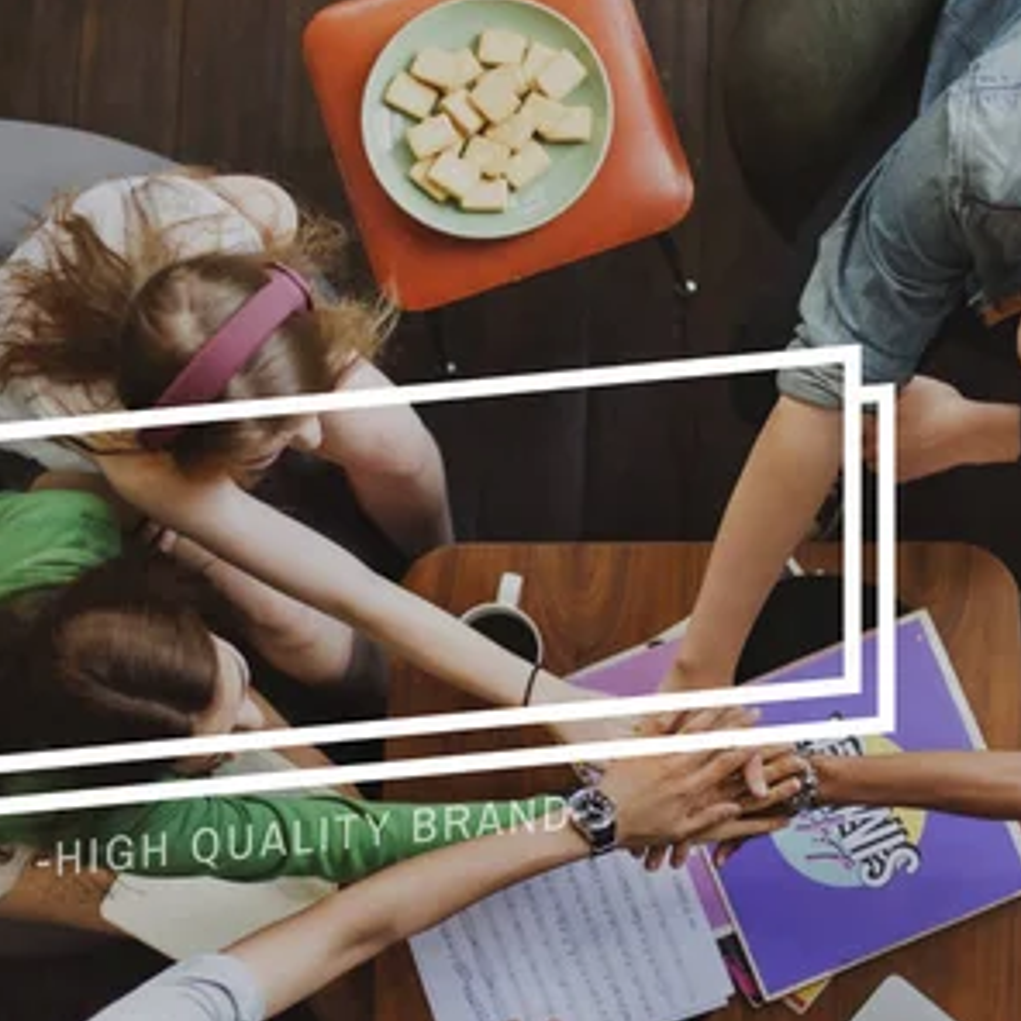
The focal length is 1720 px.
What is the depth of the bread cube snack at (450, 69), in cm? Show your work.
Edge pixels: (408, 67), (480, 72)
Physical span ≈ 7.1 cm
Apparent span = √((480 − 408)² + (72 − 67)²) = 72 px
Distance = focal length × physical span ÷ apparent span = 1720 × 7.1 ÷ 72 = 169.6 cm
